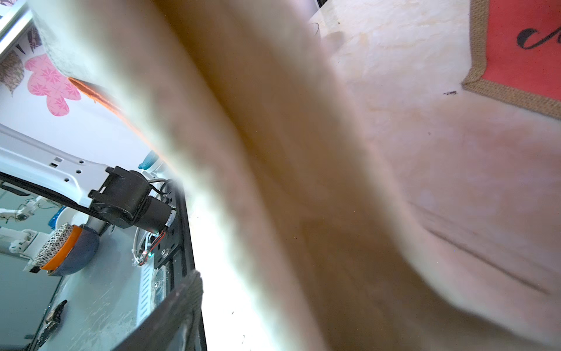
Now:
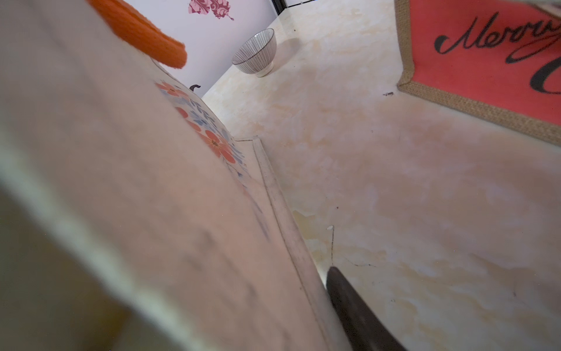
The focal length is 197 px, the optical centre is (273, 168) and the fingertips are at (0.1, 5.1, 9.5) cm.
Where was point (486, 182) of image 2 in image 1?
out of view
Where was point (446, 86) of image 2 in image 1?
[528, 85]
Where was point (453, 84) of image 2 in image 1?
[537, 84]
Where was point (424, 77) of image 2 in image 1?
[498, 75]
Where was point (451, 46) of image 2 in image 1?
[540, 41]
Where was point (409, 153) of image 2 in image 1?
[476, 160]
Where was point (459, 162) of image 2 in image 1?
[541, 173]
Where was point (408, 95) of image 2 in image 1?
[476, 95]
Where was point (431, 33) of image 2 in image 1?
[514, 26]
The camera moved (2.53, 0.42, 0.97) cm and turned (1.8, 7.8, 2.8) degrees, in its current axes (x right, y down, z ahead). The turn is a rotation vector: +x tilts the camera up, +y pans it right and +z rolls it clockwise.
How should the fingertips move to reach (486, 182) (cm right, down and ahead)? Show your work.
In image 1: out of view, so can't triangulate
Estimated depth ~ 15.9 cm
Right of the camera = (x - centre x) * depth / focal length = (486 - 273) * 15.9 / 197 = 17.2 cm
Down from the camera = (y - centre y) * depth / focal length = (182 - 168) * 15.9 / 197 = 1.1 cm
From the fingertips = (right, down, depth) - fingertips = (17.2, 1.1, 15.9) - (0.1, 5.1, 9.5) = (17.1, -4.0, 6.4) cm
Between the fingers? no
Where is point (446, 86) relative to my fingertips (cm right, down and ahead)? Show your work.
In image 1: (528, 85)
Lens distortion: small
With the camera's turn undone = (528, 85) rotated by (-1.8, -7.8, -2.8) degrees = (461, 93)
Parallax in x = 461 - 446 = 15 px
Pixels from centre = 461 - 273 = 188 px
Depth = (focal length * move right - pixels from centre * move ahead) / parallax = (197 * 2.53 - 188 * 0.97) / 15 = (498.41 - 182.36) / 15 = 316.05 / 15 = 21.1 cm
Right of the camera ~ 18.6 cm
Down from the camera ~ -8.3 cm
From the fingertips = (right, down, depth) - fingertips = (18.6, -8.3, 21.1) - (0.1, 5.1, 9.5) = (18.5, -13.4, 11.6) cm
Between the fingers? no
